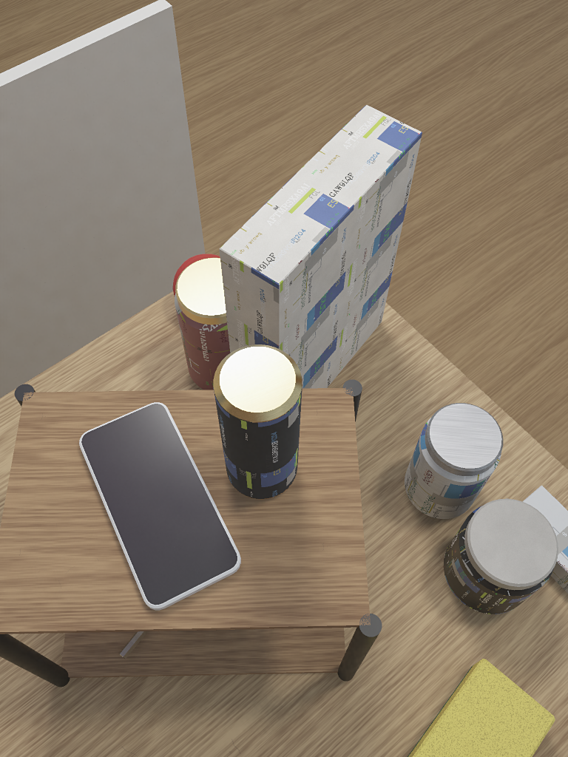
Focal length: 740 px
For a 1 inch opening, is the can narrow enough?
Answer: No
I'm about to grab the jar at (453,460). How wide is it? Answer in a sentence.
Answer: The estimated width of the jar at (453,460) is 2.7 inches.
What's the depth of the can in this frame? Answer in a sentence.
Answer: In camera coordinates, the can has a depth of 16.8 inches.
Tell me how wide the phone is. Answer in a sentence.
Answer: The true width of the phone is 2.8 inches.
